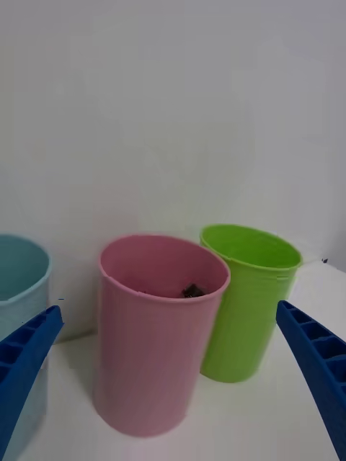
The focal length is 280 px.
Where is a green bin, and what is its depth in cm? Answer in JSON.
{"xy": [249, 306], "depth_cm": 40.7}
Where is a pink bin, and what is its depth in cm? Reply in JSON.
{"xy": [154, 333], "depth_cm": 29.6}
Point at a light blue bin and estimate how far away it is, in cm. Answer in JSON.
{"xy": [17, 302], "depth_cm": 24.7}
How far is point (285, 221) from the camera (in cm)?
74.0
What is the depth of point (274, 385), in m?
0.473
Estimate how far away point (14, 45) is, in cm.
29.9
